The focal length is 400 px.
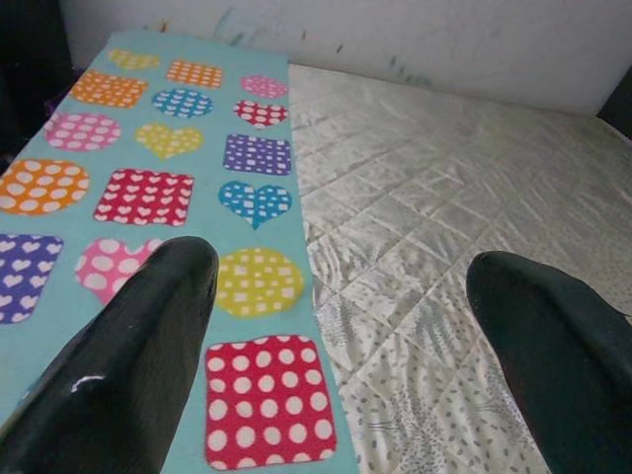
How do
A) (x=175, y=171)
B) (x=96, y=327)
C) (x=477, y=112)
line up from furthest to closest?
(x=477, y=112) → (x=175, y=171) → (x=96, y=327)

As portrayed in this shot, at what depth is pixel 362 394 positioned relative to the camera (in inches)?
18.78

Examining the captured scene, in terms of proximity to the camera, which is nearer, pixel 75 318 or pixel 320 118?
pixel 75 318

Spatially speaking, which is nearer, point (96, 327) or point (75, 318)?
point (96, 327)

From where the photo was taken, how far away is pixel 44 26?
999 mm

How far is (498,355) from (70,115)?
0.88 metres

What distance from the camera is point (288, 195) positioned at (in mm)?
735

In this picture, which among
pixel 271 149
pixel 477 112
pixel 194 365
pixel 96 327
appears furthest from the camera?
pixel 477 112

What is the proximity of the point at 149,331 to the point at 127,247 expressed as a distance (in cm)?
55.2

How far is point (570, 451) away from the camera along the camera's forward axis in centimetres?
6.9

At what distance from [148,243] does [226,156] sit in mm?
269

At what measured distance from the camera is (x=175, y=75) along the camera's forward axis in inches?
38.14

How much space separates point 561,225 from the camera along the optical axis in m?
0.87

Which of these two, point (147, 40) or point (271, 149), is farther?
point (147, 40)

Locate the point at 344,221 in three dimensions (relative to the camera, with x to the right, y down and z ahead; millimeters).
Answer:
(36, -29, 714)

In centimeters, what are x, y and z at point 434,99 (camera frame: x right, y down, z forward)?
(35.6, -44.7, 130.1)

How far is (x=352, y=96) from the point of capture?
45.49 inches

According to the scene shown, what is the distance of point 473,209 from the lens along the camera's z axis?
2.743 ft

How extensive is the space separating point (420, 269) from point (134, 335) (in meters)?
0.63

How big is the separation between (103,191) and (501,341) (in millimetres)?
673

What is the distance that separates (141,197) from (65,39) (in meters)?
0.78

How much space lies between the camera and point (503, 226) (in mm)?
814

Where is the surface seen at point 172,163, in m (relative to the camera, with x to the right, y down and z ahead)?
(-0.272, -0.134, 0.723)
